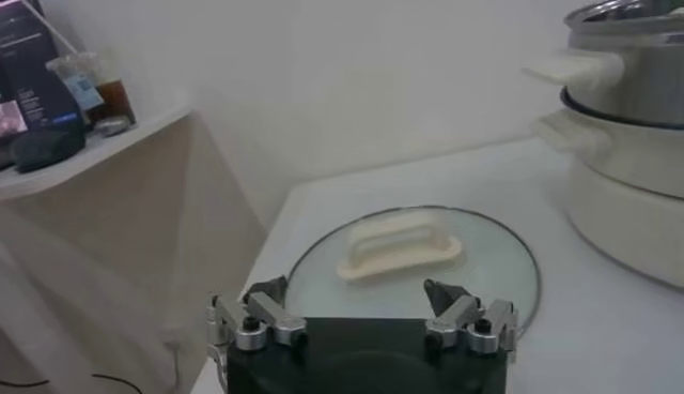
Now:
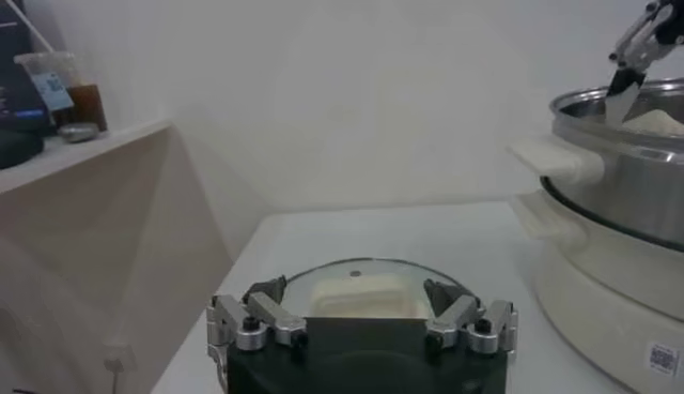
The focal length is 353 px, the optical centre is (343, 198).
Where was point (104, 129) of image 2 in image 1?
[133, 121]
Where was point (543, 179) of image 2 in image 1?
[563, 96]
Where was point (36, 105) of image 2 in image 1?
[71, 108]
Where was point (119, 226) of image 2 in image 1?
[159, 215]
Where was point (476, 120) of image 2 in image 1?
[490, 60]
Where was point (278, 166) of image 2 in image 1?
[299, 136]
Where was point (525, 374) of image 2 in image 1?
[563, 287]
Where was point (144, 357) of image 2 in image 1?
[199, 335]
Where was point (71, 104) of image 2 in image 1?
[101, 101]
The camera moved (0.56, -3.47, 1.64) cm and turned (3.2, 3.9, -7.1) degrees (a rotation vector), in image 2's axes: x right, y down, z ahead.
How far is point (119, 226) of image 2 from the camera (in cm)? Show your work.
Match in image 1: (159, 215)
Lens distortion: small
With the camera's turn undone = (159, 215) rotated by (-3.2, -3.9, 7.1) degrees = (125, 210)
Parallax in y = 210 - 226 = -16 px
Pixels from centre = 210 - 198 = 12 px
Depth = (focal length * move down - pixels from centre * move ahead) / parallax = (353 * (-3.47) - 12 * 1.64) / (-16) = (-1224.91 - 19.68) / (-16) = -1244.59 / (-16) = 77.8 cm
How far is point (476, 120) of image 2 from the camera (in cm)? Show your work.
Match in image 1: (490, 60)
Lens distortion: small
With the camera's turn undone = (490, 60) rotated by (-3.2, -3.9, 7.1) degrees = (474, 102)
Parallax in y = 102 - 120 = -18 px
Pixels from centre = 102 - 198 = -96 px
Depth = (focal length * move down - pixels from centre * move ahead) / parallax = (353 * (-3.47) - (-96) * 1.64) / (-18) = (-1224.91 - (-157.44)) / (-18) = -1067.47 / (-18) = 59.3 cm
